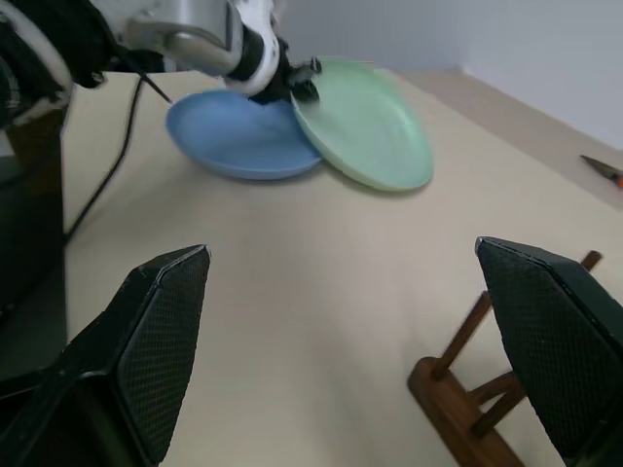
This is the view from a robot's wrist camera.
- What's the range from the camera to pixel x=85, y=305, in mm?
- 261 mm
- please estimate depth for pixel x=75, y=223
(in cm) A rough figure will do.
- 31 cm
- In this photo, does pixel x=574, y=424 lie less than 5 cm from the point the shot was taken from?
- no
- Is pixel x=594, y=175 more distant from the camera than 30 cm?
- yes
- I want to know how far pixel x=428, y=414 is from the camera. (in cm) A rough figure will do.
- 23 cm
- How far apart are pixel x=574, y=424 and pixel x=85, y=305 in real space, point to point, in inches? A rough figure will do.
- 11 in
